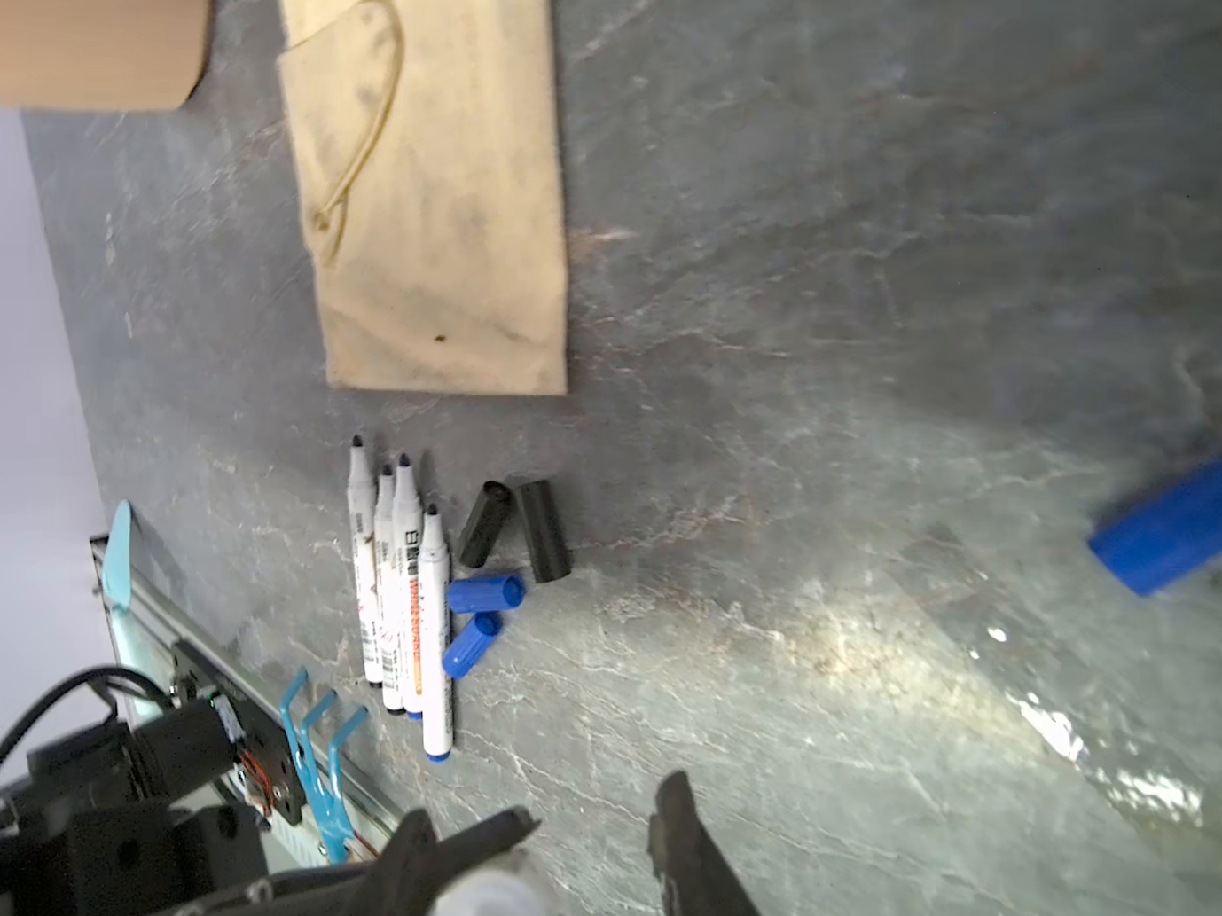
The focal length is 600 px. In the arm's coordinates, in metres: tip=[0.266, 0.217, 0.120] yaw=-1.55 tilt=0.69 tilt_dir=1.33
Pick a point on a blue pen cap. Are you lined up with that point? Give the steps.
Blue pen cap: at (481, 593)
Going straight down, the gripper lands at: (770, 590)
Offset right in the picture ≈ -0.109 m
Offset up in the picture ≈ -0.029 m
Picture right, in the arm's axes = (cos(yaw), sin(yaw)) = (cos(-1.55), sin(-1.55)) = (0.021, -1.000)
Picture up, in the arm's axes = (-sin(yaw), cos(yaw)) = (1.000, 0.021)
Move = offset right × picture right + offset up × picture up = -0.109 × (0.021, -1.000) + (-0.029) × (1.000, 0.021) = (-0.031, 0.108) m
Target = tip + move = (0.266, 0.217) + (-0.031, 0.108) = (0.235, 0.325) m
Distance to move = √((-0.031)² + 0.108²) = 0.112 m
Lined up (within 0.02 m)? 0.112 ≥ 0.02, so no
